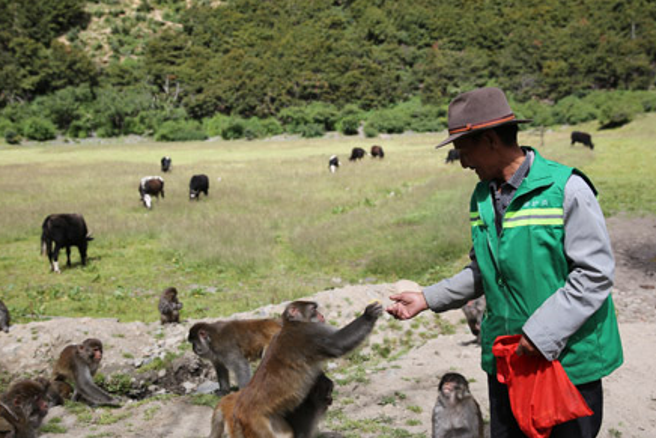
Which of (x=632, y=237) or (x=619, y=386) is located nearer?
(x=619, y=386)

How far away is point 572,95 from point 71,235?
78.0 meters

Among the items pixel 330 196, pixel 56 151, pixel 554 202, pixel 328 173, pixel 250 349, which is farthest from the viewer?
pixel 56 151

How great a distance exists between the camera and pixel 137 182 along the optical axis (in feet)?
96.6

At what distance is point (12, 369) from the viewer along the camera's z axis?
331 inches

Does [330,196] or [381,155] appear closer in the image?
[330,196]

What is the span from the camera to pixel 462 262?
14148mm

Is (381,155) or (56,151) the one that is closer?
(381,155)

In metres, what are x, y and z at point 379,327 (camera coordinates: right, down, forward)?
(0.90, 1.89, 9.77)

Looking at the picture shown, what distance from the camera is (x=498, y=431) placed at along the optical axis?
341 cm

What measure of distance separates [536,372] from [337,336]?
1.54 metres

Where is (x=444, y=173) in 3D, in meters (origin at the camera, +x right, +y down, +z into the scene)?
(6.36, -2.46, 30.74)

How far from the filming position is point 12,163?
3881 cm

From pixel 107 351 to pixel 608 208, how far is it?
16.7 metres

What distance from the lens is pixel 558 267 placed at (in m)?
2.98

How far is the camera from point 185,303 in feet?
39.5

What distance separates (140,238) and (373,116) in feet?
199

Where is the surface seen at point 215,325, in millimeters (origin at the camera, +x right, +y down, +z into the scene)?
(-1344, 1282, 6717)

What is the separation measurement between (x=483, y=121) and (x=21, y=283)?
13.8 metres

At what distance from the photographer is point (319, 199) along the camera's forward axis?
24.0 m

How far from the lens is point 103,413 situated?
653 centimetres

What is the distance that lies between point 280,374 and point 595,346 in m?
2.32

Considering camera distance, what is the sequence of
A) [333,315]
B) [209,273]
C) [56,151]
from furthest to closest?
[56,151]
[209,273]
[333,315]
